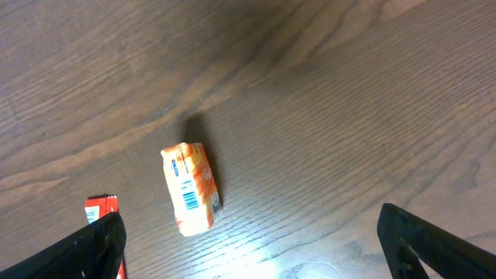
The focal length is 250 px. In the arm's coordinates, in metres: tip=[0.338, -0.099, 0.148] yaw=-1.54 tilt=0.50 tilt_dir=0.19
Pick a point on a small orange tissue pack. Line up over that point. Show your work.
Small orange tissue pack: at (191, 186)
Where the gripper would land: (259, 183)
Error right in the picture ≈ -0.054 m
Error up in the picture ≈ 0.003 m
Picture right, in the arm's axes = (cos(yaw), sin(yaw)) = (cos(-1.54), sin(-1.54)) = (0.031, -1.000)
Picture up, in the arm's axes = (-sin(yaw), cos(yaw)) = (1.000, 0.031)
Move = error right * picture right + error up * picture up = -0.054 * (0.031, -1.000) + 0.003 * (1.000, 0.031) = (0.001, 0.054) m
Goal = tip + move = (0.338, -0.099) + (0.001, 0.054) = (0.339, -0.045) m
Distance to move = sqrt(0.001^2 + 0.054^2) = 0.054 m
Lined up before the move (within 0.02 m)? 0.054 >= 0.02, so no
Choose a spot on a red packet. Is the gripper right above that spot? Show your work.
Red packet: at (101, 205)
Where the gripper would land: (259, 183)
Error right in the picture ≈ -0.168 m
Error up in the picture ≈ -0.028 m
Picture right, in the arm's axes = (cos(yaw), sin(yaw)) = (cos(-1.54), sin(-1.54)) = (0.031, -1.000)
Picture up, in the arm's axes = (-sin(yaw), cos(yaw)) = (1.000, 0.031)
Move = error right * picture right + error up * picture up = -0.168 * (0.031, -1.000) + (-0.028) * (1.000, 0.031) = (-0.033, 0.167) m
Goal = tip + move = (0.338, -0.099) + (-0.033, 0.167) = (0.305, 0.068) m
Distance to move = sqrt((-0.033)^2 + 0.167^2) = 0.170 m
Lined up (within 0.02 m)? 0.170 >= 0.02, so no
